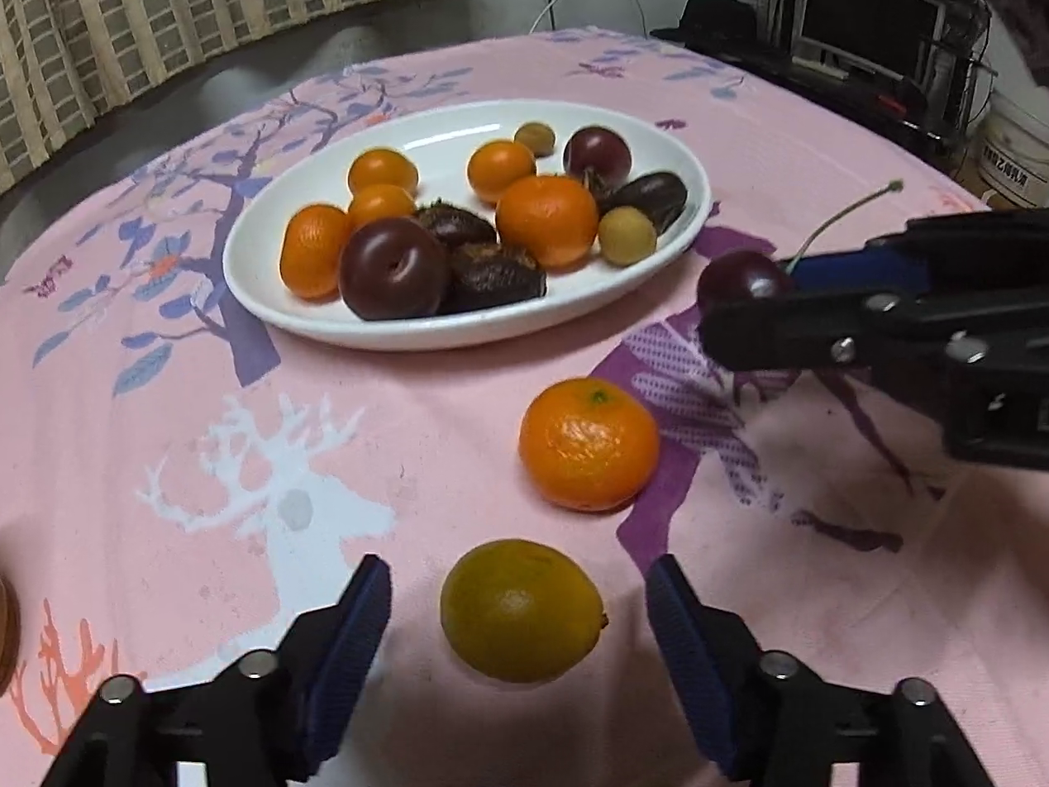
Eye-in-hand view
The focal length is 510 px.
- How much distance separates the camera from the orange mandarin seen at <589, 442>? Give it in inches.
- That's 5.6 inches.
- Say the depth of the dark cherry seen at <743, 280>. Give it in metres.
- Somewhere near 0.116 metres.
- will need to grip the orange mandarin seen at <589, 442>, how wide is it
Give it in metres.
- I'd estimate 0.042 metres.
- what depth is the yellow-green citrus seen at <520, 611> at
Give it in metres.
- Somewhere near 0.112 metres.
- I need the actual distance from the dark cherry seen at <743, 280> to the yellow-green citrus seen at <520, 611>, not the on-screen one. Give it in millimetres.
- That's roughly 98 millimetres.
